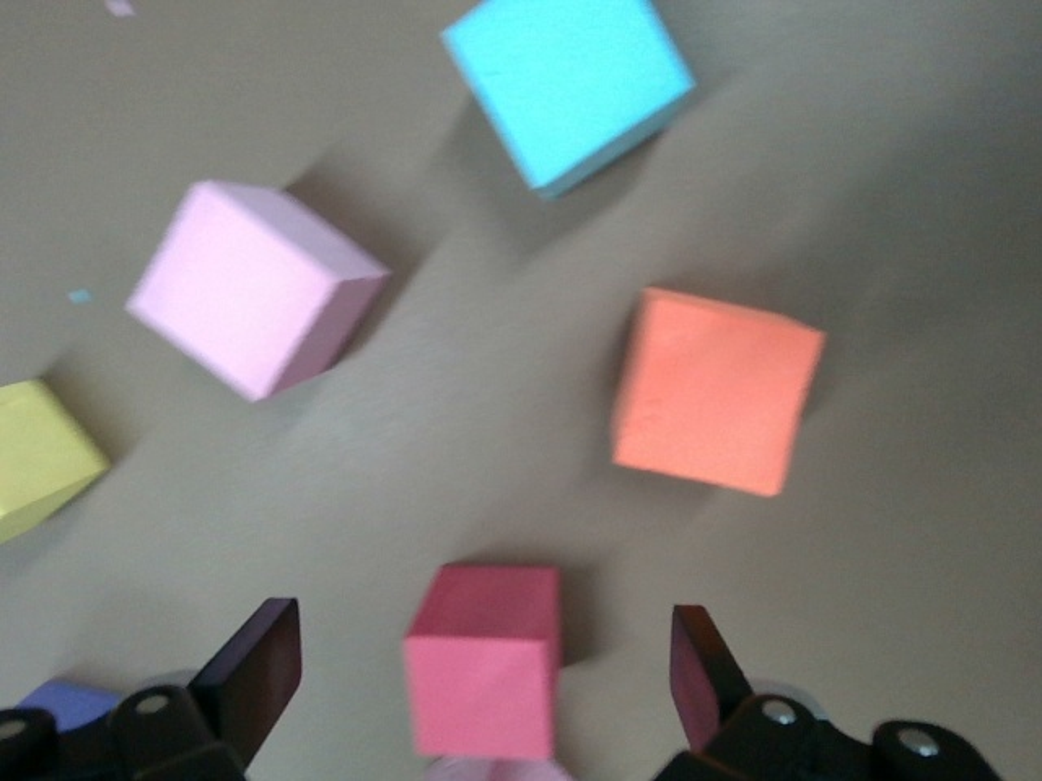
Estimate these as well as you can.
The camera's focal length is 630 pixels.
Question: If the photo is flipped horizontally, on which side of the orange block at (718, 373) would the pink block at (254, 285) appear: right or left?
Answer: right

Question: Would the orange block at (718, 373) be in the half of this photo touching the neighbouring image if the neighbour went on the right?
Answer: yes

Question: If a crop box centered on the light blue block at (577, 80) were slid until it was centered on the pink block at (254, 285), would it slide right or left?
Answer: left

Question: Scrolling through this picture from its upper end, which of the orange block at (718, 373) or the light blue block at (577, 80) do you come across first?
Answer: the light blue block

